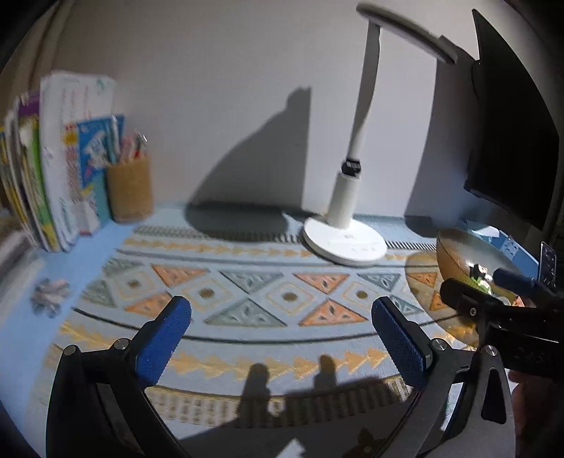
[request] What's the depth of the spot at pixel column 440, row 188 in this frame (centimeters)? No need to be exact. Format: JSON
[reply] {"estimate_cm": 45}
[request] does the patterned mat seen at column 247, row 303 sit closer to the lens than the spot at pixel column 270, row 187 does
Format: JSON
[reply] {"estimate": true}
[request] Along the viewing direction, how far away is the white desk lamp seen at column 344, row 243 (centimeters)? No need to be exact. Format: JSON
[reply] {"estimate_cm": 35}
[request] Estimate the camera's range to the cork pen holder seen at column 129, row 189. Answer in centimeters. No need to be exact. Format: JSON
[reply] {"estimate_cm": 32}
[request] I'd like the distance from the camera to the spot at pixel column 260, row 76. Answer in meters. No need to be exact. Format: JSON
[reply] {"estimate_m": 0.32}
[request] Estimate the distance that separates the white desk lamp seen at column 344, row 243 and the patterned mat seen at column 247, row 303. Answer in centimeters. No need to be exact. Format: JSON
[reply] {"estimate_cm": 20}
